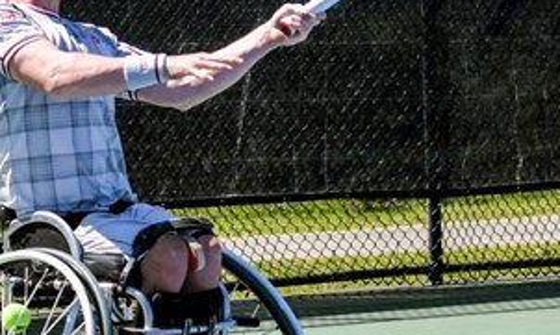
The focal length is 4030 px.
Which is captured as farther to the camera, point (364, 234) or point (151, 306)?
point (364, 234)

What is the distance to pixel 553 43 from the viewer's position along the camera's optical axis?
17388 mm

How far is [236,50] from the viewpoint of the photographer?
9.28 metres

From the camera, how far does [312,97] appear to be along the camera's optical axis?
650 inches

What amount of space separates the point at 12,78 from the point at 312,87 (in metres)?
6.62

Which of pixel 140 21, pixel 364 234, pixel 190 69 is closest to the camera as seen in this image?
pixel 190 69

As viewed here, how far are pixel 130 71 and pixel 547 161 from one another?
8129 millimetres

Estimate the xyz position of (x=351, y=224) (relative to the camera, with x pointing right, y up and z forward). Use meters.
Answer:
(0.36, -0.29, 20.40)

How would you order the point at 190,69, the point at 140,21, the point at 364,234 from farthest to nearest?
1. the point at 364,234
2. the point at 140,21
3. the point at 190,69

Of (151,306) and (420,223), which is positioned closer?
(151,306)

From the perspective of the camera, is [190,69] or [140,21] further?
[140,21]

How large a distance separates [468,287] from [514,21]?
1227mm

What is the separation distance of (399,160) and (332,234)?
3.75 metres

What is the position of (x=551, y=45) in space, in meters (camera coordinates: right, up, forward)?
(1.17, 0.53, 17.37)

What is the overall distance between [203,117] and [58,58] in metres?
6.47

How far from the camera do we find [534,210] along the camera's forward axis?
22.5 m

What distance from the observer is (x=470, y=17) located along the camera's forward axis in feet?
56.0

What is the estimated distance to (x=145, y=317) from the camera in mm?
9535

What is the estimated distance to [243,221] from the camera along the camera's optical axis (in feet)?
69.3

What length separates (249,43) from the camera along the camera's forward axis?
9.26m

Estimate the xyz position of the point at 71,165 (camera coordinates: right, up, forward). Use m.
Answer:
(-0.52, 0.00, 9.99)

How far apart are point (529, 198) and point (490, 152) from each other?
474 cm

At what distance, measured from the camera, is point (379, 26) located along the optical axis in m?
16.7
